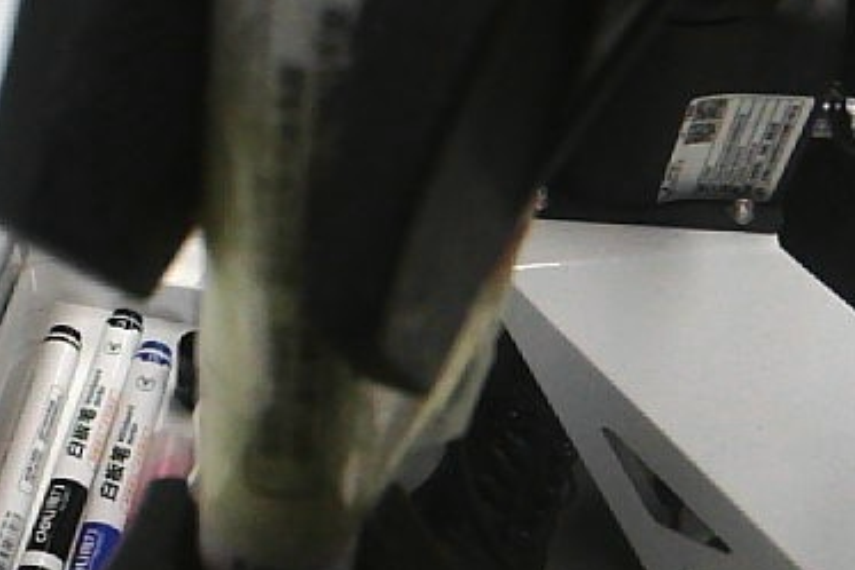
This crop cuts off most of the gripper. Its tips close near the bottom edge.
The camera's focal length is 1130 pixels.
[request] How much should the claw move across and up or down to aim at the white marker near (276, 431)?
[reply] 0.0 cm to the right and 2.7 cm up
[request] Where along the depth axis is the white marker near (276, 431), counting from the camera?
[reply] 8.8 cm
